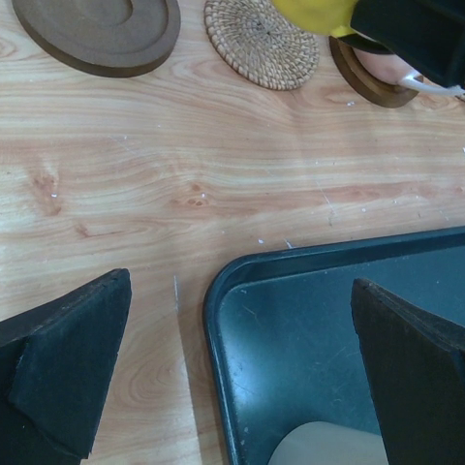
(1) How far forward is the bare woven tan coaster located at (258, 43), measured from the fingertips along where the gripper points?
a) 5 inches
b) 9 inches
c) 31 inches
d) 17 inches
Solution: b
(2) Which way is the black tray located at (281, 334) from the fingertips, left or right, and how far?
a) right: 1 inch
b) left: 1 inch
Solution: a
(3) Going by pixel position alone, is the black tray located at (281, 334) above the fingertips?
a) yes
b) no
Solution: b
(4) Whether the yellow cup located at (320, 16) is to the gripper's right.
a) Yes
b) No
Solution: a
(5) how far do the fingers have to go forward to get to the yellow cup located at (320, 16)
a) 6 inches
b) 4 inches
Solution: a
